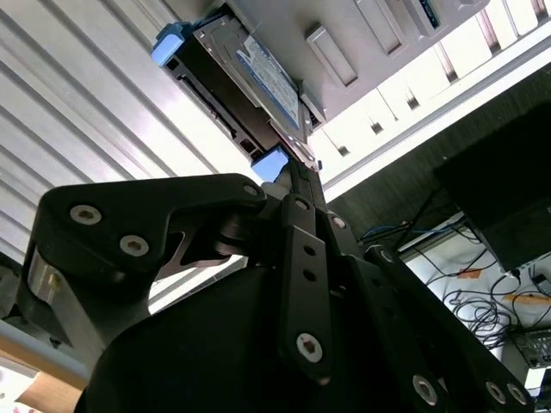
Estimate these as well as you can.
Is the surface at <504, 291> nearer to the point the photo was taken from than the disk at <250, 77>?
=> No
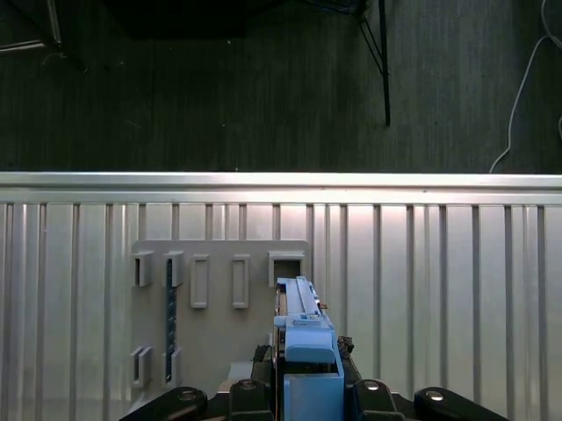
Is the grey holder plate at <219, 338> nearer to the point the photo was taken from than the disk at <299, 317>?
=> No
